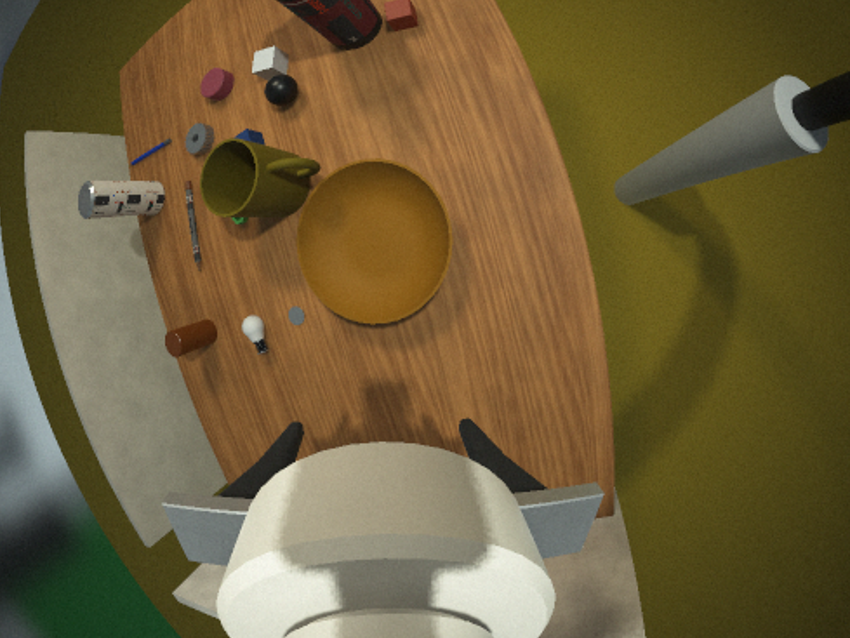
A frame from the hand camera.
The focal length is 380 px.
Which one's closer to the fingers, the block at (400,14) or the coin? coin
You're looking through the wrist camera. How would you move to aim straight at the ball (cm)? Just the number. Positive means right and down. (-10.8, -23.6)
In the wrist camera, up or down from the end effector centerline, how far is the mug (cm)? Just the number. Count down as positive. -13.6
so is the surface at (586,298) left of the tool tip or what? No
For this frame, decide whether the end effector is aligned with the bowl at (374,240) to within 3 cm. No
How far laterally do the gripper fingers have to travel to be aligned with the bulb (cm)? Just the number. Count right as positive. -15.6
